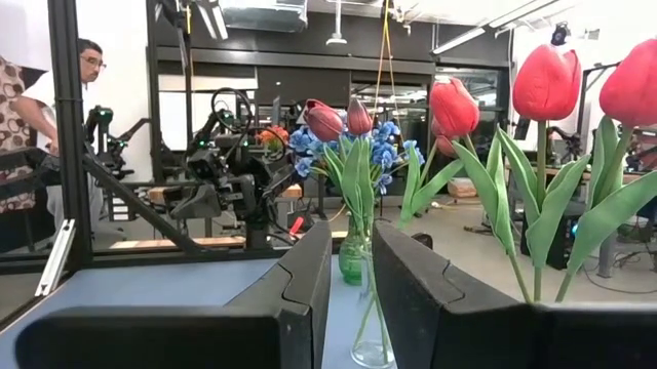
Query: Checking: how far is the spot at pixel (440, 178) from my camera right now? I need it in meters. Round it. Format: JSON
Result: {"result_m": 0.37}
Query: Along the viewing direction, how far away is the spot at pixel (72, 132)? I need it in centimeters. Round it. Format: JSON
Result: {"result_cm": 65}
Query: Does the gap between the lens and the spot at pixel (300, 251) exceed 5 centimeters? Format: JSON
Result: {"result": true}
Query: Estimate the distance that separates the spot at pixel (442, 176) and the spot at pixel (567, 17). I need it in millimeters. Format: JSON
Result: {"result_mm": 5154}
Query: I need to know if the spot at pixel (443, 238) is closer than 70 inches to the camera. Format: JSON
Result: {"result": false}
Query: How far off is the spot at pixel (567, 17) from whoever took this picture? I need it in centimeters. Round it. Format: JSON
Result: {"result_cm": 412}
